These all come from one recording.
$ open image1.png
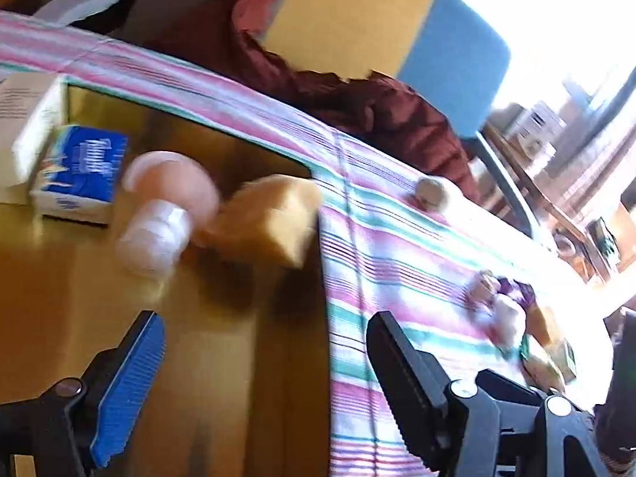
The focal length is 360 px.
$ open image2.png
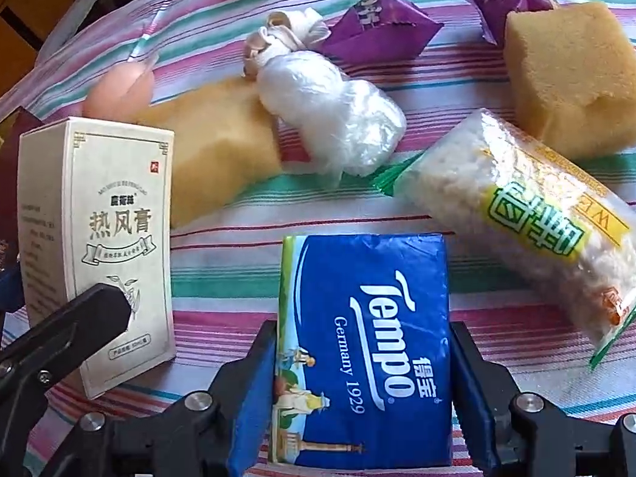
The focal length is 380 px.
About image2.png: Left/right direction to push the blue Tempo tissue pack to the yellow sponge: right.
